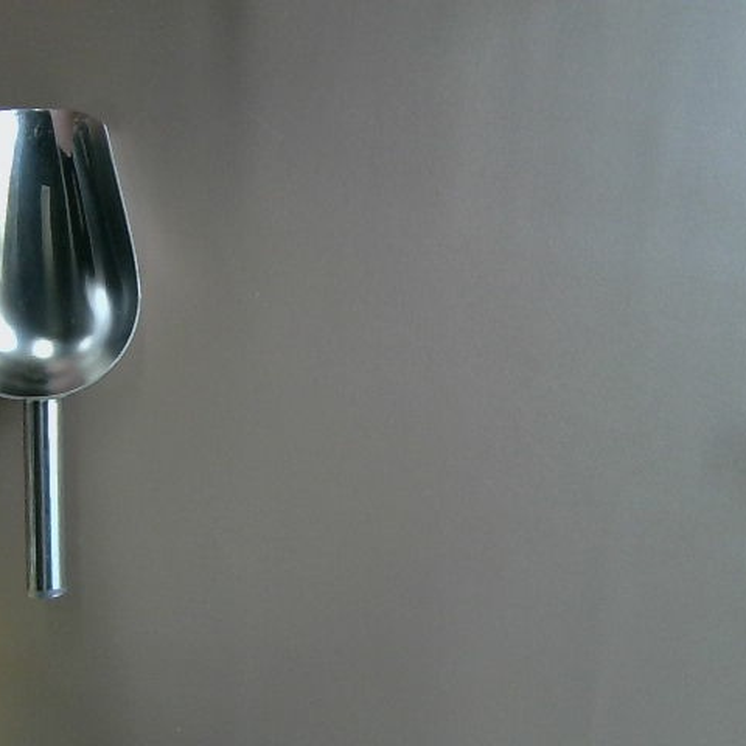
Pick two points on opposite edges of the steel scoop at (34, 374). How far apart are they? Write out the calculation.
Physical size ~ 23.9 cm
Edge pixels: (34, 109), (34, 596)
Size in pixels = 596 - 109 = 487 px
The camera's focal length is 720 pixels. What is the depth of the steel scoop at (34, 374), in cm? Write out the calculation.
Distance = focal length * physical size / size in pixels = 720 * 23.9 / 487 = 35.3 cm
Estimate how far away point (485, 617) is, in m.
0.433
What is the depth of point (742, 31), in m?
0.404
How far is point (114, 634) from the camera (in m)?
0.409
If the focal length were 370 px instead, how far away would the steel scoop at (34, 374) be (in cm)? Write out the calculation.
Distance = focal length * physical size / size in pixels = 370 * 23.9 / 487 = 18.2 cm
